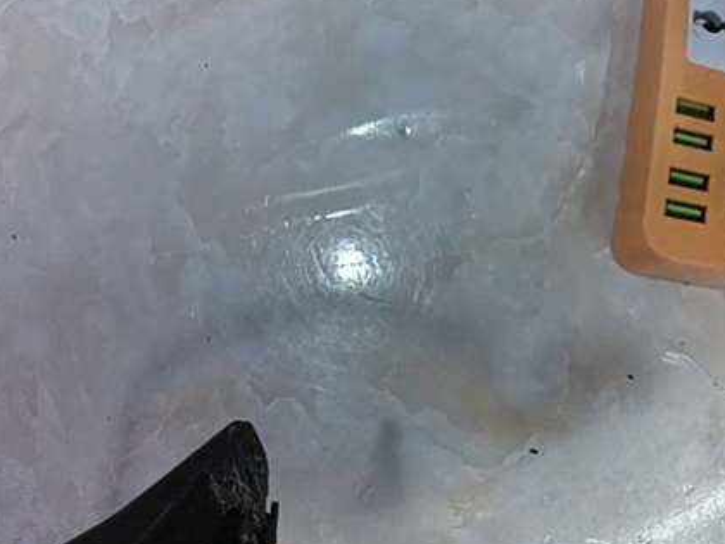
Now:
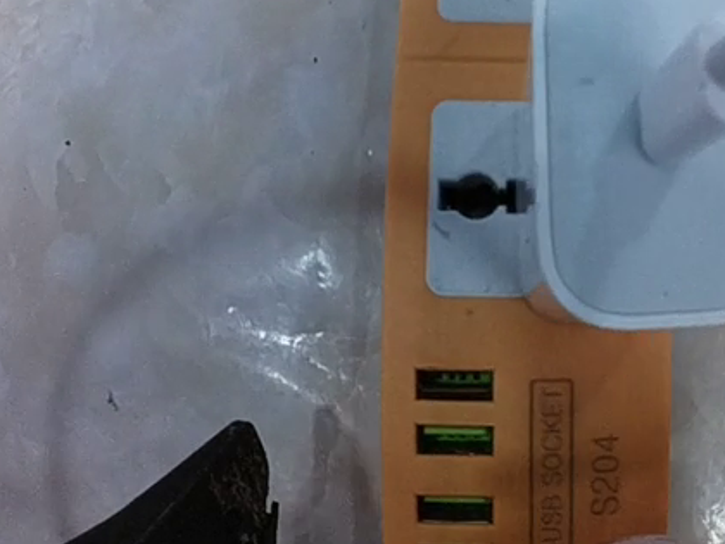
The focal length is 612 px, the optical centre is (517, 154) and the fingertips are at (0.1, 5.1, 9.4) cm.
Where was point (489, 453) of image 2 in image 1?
[709, 150]
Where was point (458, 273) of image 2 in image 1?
[702, 55]
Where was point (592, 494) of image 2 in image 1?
out of view
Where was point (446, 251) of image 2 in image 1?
[697, 43]
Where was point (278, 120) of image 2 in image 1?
out of view
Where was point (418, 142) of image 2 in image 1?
out of view
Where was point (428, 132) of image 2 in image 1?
out of view
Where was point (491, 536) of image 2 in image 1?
[706, 199]
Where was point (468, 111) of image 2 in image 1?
out of view
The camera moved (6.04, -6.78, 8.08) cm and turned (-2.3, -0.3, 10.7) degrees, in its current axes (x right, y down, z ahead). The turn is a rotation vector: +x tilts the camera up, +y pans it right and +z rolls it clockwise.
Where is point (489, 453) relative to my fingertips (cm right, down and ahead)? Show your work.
Match in image 1: (709, 150)
Lens distortion: too large to triangulate
Estimated depth ≈ 9.2 cm
Right of the camera ≈ -0.5 cm
Down from the camera ≈ 4.9 cm
Offset = (right, down, depth) - fingertips = (-0.5, 4.9, 9.2) - (0.1, 5.1, 9.4) = (-0.6, -0.2, -0.2) cm
Between the fingers? yes
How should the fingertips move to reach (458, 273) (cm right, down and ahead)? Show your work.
Match in image 1: (702, 55)
Lens distortion: small
With the camera's turn undone = (702, 55) rotated by (2.3, 0.3, -10.7) degrees = (683, -4)
Shift in y = -4 - 273 = -277 px
Pixels from centre = -4 - 154 = -158 px
Depth = (focal length * move down - pixels from centre * move ahead) / shift = (612 * (-6.78) - (-158) * 8.08) / (-277) = (-4149.36 - (-1276.64)) / (-277) = -2872.72 / (-277) = 10.4 cm
Right of the camera = (x - centre x) * depth / focal length = (458 - 517) * 10.4 / 612 = -1.0 cm
Down from the camera = (y - centre y) * depth / focal length = (273 - 154) * 10.4 / 612 = 2.0 cm
Offset = (right, down, depth) - fingertips = (-1.0, 2.0, 10.4) - (0.1, 5.1, 9.4) = (-1.1, -3.1, 1.0) cm
Between the fingers? no
